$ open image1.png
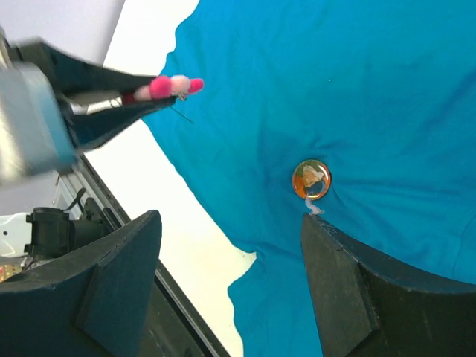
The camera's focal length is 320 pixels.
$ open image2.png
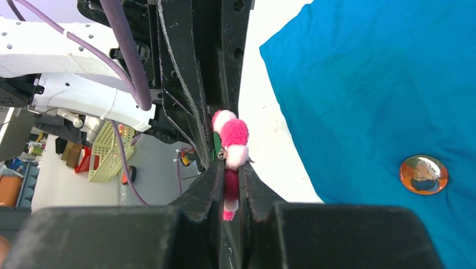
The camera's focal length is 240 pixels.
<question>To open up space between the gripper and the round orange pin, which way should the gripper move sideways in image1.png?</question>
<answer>left</answer>
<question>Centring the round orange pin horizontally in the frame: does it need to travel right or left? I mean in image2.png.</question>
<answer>left</answer>
